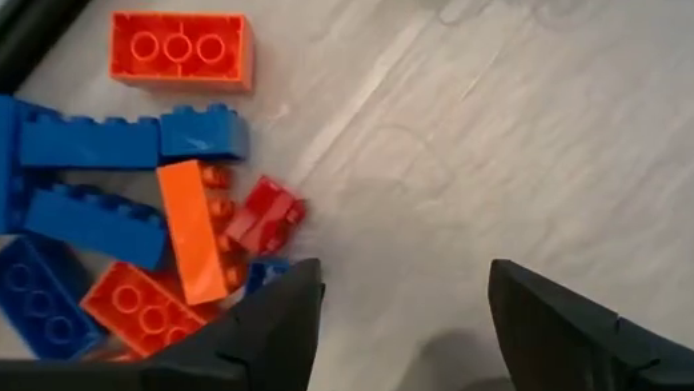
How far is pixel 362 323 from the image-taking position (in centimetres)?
22.5

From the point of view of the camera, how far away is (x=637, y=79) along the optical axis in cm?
22.1

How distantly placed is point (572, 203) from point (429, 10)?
125 millimetres

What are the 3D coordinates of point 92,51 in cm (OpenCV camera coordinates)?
(-13.5, -7.6, 23.1)

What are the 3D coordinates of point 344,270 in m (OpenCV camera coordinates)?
(-0.001, 0.039, 0.225)

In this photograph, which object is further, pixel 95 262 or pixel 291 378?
pixel 95 262

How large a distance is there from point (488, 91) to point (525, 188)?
0.178 ft

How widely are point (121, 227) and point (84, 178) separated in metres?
0.053

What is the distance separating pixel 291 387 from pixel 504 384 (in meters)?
0.180

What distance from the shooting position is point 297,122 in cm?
22.8

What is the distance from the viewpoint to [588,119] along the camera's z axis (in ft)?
0.728

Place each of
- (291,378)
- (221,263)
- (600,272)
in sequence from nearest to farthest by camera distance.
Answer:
1. (291,378)
2. (221,263)
3. (600,272)

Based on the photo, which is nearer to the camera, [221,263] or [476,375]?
[221,263]

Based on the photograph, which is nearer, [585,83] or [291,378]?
[291,378]

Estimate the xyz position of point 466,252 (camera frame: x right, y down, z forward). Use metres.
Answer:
(0.063, 0.030, 0.223)

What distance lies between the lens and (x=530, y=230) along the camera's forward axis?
0.728 ft

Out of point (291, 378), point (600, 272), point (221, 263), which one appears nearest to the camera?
point (291, 378)

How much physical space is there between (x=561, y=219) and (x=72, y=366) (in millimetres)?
229

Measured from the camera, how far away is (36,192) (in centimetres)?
19.6

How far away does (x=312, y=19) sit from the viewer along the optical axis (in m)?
0.228

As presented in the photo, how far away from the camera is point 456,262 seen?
223 millimetres

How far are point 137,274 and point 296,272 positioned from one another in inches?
5.54

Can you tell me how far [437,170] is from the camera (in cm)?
22.5
